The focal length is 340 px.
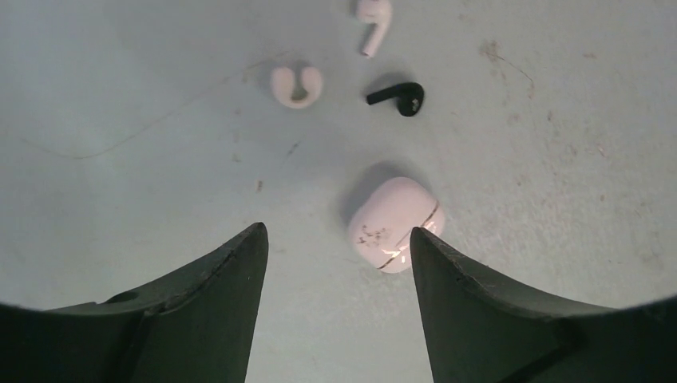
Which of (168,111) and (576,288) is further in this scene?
(576,288)

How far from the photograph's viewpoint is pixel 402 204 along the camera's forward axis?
0.188 metres

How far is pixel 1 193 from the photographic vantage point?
20.8cm

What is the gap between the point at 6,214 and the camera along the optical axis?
0.211m

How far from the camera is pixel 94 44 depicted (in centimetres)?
18.8

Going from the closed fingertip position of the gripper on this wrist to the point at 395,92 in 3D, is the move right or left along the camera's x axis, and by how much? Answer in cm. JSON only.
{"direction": "right", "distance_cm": 3.2}

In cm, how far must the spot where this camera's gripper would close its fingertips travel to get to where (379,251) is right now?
5.2

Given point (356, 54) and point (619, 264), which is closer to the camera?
point (356, 54)

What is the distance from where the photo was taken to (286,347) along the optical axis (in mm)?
234

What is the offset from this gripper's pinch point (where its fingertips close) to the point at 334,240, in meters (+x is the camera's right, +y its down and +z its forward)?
(-0.002, 0.012, 0.066)

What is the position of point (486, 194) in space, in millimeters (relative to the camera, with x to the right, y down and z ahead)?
(88, 1, 208)

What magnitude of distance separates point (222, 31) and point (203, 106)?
0.138ft

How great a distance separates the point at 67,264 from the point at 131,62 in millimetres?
136

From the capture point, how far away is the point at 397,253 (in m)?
0.193

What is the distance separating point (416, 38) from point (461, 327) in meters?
0.155

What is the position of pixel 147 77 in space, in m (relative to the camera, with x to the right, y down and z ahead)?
(-0.109, -0.065, 0.192)

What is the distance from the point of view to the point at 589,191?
0.208 meters

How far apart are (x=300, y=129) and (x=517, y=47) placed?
12.9 centimetres

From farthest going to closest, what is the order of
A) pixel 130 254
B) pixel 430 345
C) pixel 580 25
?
pixel 130 254
pixel 580 25
pixel 430 345

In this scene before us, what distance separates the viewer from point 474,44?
0.188m

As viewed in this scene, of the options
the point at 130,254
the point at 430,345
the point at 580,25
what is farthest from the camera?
the point at 130,254

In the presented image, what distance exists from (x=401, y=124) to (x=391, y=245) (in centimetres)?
7.0

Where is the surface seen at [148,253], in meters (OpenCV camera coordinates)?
(-0.123, 0.039, 0.217)

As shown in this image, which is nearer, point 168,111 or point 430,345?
point 430,345

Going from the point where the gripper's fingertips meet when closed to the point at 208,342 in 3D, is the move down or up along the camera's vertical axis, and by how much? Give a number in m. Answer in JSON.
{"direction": "down", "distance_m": 0.023}

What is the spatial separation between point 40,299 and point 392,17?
28.4 centimetres

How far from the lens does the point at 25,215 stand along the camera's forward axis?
0.693 feet
